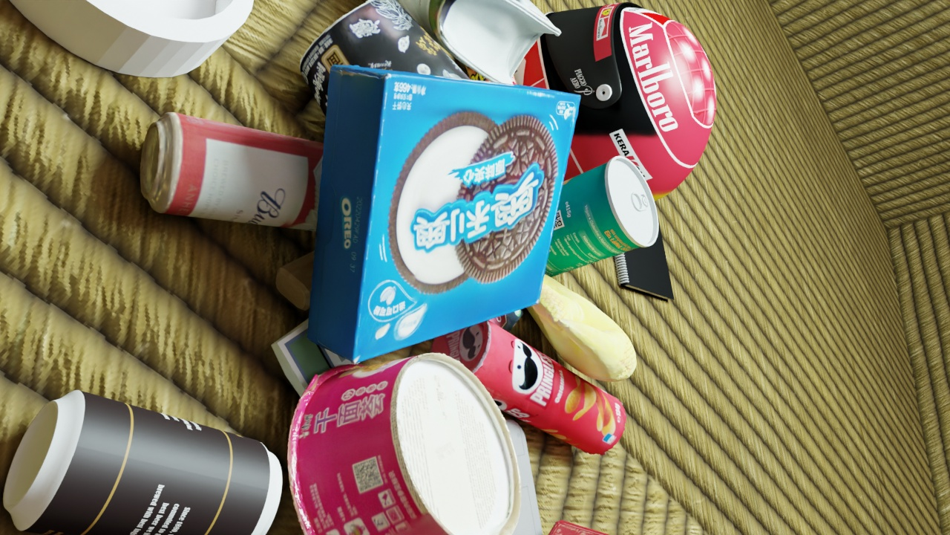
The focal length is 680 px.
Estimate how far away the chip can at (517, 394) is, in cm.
67.4
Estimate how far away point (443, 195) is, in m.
0.506
